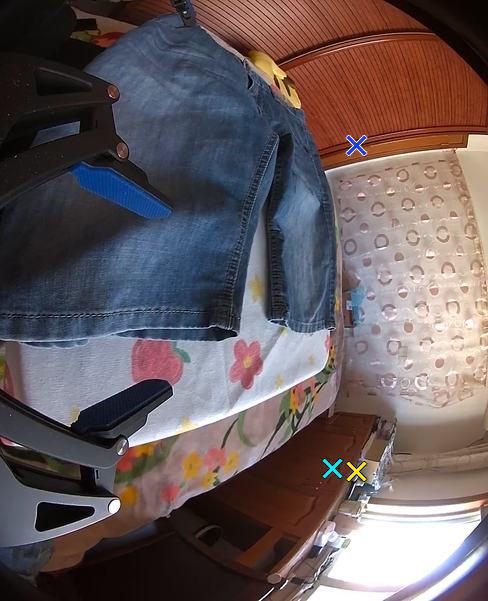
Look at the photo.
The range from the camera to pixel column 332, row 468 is 1066 mm.
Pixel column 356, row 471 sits 1013 mm from the camera.
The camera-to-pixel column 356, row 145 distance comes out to 1074 mm.
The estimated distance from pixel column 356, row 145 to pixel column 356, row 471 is 2045 mm.
